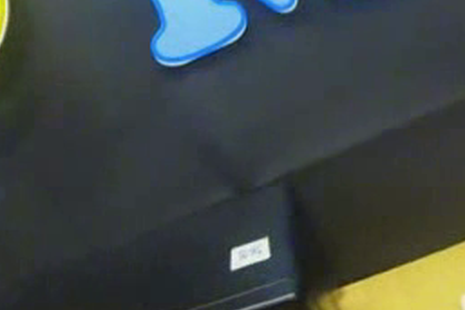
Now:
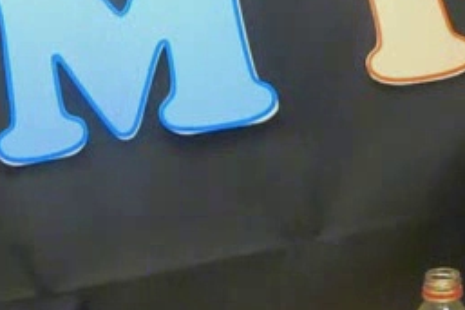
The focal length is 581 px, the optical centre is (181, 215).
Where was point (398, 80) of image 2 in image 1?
out of view
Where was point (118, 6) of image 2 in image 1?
out of view
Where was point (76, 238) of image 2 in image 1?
[269, 128]
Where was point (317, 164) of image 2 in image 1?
out of view
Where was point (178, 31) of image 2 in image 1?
out of view
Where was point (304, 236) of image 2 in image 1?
out of view
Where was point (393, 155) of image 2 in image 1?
out of view
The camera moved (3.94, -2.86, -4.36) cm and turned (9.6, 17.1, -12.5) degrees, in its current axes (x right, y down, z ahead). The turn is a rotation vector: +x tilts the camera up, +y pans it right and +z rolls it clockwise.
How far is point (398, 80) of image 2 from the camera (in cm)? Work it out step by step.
Match in image 1: out of view, so can't triangulate
Depth ~ 67.4 cm
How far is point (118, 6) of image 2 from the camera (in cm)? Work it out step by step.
Match in image 1: out of view, so can't triangulate
Depth ~ 63.0 cm
